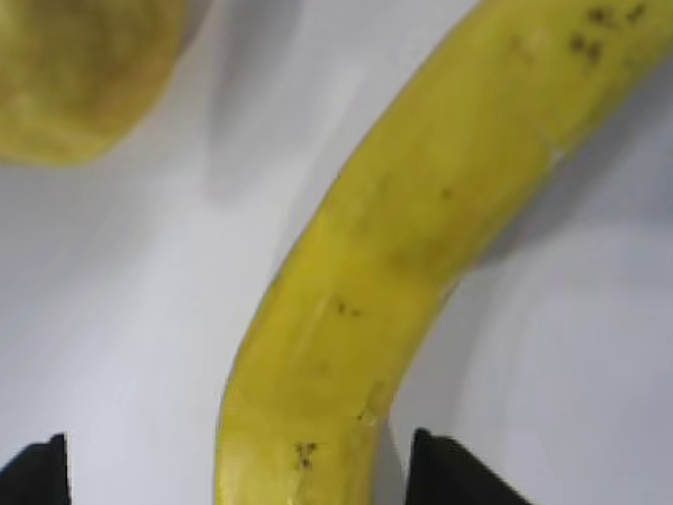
Claim one: the yellow banana near (x=527, y=75) sits left of the pear near (x=21, y=71). Claim two: the yellow banana near (x=527, y=75) sits right of the pear near (x=21, y=71). Which claim is true, the first claim or the second claim?
(1) the second claim (2) the first claim
1
Is this statement true or false: the pear near (x=21, y=71) is not to the left of the yellow banana near (x=527, y=75)?
(1) true (2) false
2
